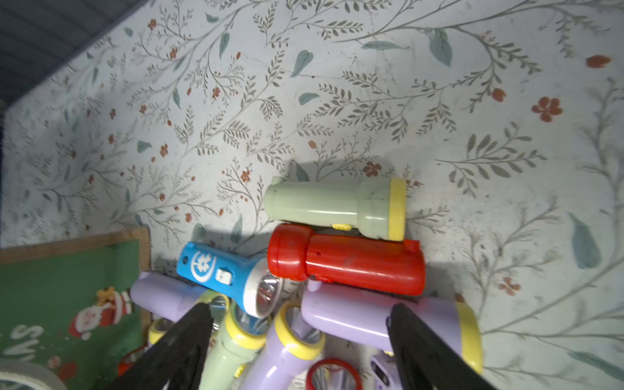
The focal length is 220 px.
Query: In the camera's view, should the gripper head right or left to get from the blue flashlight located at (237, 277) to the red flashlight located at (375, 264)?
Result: right
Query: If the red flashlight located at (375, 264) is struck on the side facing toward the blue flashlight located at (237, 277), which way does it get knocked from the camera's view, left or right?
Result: right
